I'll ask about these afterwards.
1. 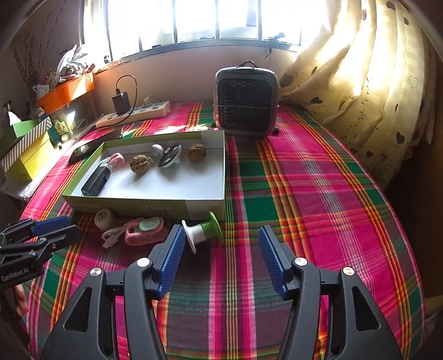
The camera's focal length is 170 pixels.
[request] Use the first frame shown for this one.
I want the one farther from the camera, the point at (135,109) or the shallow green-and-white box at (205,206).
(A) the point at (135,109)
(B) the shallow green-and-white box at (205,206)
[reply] A
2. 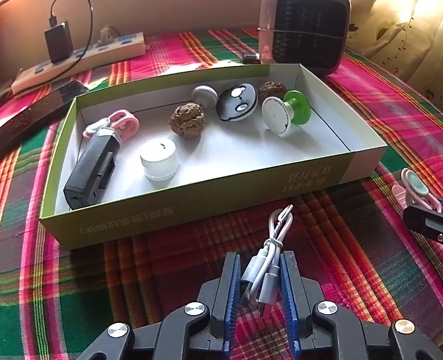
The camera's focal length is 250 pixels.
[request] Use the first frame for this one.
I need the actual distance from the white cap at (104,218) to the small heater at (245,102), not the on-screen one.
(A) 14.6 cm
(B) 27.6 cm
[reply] B
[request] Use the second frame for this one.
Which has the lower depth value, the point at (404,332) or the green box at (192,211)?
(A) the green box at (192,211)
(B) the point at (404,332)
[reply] B
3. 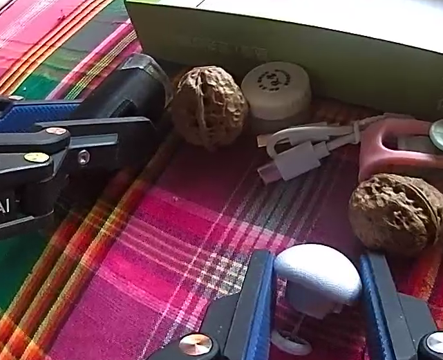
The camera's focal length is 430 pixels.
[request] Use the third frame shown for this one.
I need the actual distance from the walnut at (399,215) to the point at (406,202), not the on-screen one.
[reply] 0.4 cm.
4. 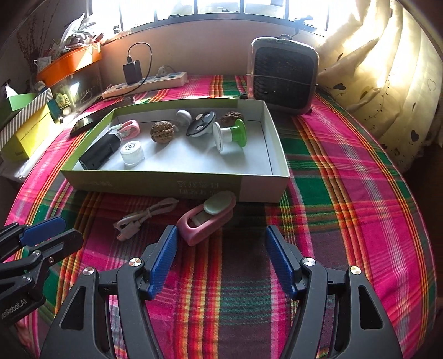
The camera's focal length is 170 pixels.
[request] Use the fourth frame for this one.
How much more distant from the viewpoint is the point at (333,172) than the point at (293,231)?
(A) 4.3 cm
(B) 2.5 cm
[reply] A
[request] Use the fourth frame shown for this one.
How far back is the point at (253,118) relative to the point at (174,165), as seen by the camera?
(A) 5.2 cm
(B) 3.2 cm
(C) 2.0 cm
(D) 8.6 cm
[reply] A
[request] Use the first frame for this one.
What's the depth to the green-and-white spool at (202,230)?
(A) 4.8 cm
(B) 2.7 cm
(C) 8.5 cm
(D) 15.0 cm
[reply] D
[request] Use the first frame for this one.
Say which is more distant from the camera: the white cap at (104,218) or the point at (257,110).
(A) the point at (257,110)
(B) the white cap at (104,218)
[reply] A
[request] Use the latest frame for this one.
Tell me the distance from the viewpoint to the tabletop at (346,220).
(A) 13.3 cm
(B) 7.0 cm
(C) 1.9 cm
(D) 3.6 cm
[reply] A
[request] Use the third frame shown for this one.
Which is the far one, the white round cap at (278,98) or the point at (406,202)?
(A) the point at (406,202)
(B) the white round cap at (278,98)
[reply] B
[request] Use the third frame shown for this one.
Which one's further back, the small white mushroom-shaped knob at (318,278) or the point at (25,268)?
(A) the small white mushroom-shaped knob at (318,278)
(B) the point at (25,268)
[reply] B
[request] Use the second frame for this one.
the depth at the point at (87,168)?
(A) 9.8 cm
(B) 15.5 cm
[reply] B
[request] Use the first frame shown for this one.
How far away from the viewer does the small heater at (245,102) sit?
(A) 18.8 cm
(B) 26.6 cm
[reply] B
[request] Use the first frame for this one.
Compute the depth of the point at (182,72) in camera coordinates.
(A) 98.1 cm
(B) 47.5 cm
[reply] B
